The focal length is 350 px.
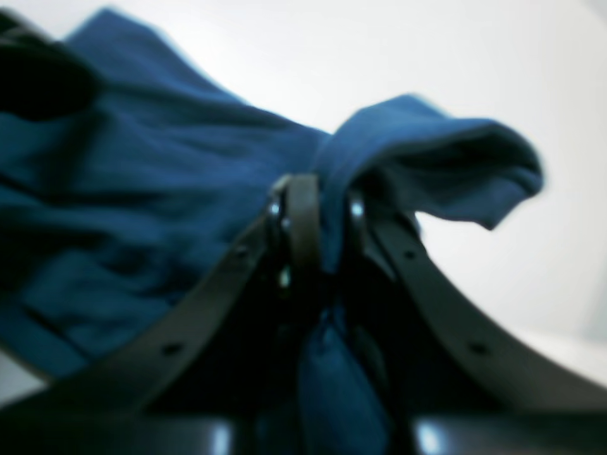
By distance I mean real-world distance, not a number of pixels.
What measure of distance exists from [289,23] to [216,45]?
0.065 m

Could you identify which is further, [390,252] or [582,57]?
[582,57]

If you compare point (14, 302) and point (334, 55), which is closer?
point (14, 302)

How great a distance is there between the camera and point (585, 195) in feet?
1.050

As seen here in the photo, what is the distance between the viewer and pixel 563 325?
0.277 metres

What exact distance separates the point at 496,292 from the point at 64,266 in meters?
0.292

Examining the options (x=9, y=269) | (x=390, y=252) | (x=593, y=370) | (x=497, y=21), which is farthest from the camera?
(x=497, y=21)

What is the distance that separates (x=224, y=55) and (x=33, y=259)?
182 mm

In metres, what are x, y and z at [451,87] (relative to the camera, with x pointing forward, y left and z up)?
(0.311, -0.138, 0.130)

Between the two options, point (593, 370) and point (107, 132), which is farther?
point (593, 370)

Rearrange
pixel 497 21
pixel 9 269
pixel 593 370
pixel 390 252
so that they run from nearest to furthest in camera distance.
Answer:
pixel 390 252, pixel 9 269, pixel 593 370, pixel 497 21

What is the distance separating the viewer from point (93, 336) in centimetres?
18.0

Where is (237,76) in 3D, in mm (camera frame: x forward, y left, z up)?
(260, 48, 112)

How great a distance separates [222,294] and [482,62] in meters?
0.366

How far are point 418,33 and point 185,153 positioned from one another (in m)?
0.248

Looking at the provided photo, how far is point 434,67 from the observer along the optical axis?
31.2cm

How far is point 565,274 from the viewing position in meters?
0.291

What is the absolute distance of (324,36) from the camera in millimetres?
289

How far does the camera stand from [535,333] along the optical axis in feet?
0.882

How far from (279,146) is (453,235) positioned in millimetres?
157

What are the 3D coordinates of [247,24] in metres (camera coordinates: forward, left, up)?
(0.273, 0.043, 0.159)

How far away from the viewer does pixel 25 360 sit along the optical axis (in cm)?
17.9

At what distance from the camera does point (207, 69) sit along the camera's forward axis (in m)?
0.256
